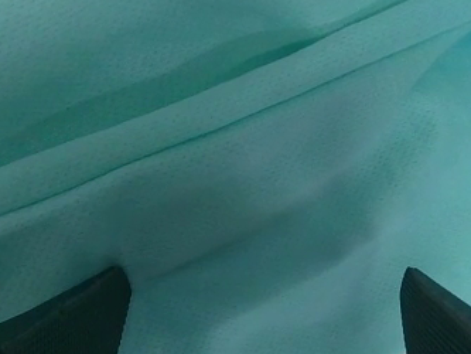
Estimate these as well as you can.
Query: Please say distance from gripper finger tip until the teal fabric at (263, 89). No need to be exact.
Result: Approximately 0.05m
